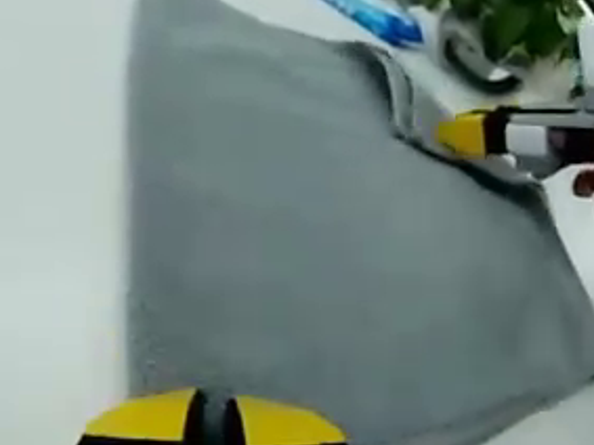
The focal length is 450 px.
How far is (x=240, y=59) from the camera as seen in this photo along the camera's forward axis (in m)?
0.274

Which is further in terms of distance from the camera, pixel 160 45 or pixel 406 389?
pixel 160 45

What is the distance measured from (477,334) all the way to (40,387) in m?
0.189

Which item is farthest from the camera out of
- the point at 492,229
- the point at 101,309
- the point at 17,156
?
the point at 492,229

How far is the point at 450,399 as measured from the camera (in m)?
0.167

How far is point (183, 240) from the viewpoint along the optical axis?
0.159 meters

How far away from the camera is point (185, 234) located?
6.35 inches

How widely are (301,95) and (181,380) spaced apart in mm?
205

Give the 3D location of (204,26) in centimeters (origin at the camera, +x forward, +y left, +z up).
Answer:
(28.5, 6.0, 13.7)

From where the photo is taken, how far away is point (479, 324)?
20.9 centimetres

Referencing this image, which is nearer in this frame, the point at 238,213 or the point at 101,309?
the point at 101,309

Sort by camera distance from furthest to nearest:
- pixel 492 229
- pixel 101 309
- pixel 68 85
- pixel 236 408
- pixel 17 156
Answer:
pixel 492 229
pixel 68 85
pixel 17 156
pixel 101 309
pixel 236 408

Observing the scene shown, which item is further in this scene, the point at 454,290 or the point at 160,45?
the point at 160,45

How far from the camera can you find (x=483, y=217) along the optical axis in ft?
0.959

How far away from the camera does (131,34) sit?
25.8 cm

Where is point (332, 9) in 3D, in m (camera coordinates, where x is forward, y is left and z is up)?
(0.589, -0.062, 0.302)

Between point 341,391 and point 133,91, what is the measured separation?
0.553 feet

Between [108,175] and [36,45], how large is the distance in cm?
11.3

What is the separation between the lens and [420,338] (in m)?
0.179

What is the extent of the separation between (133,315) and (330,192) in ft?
0.392

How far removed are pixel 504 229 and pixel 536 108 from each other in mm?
100

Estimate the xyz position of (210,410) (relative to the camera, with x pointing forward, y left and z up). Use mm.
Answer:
(121, 23, -55)

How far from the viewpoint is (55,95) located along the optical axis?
18.4 centimetres
